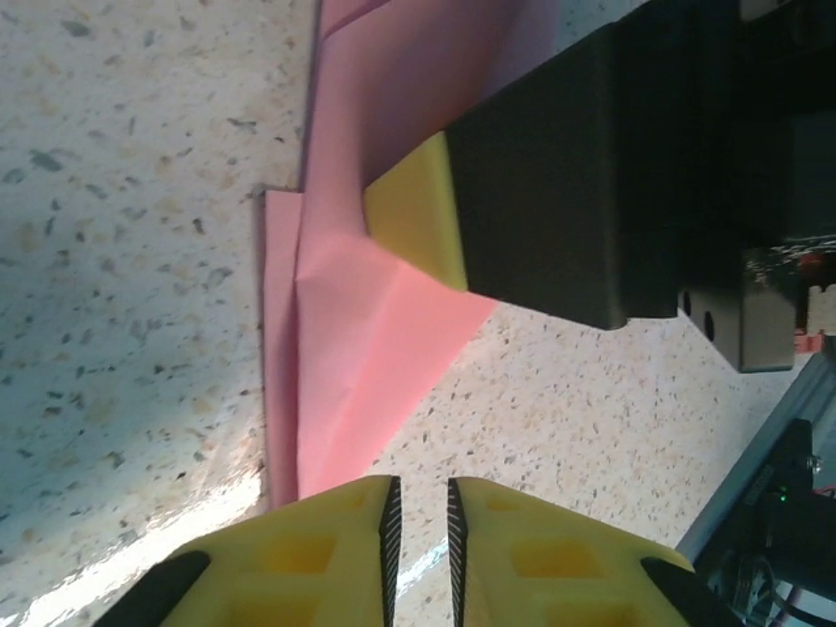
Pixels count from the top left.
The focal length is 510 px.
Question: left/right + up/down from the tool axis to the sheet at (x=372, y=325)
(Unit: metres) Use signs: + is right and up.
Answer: (-0.015, 0.004)

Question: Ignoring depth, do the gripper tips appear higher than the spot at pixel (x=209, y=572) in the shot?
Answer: yes

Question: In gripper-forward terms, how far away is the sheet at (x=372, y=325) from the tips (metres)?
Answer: 0.059

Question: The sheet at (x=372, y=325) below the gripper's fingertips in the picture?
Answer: no

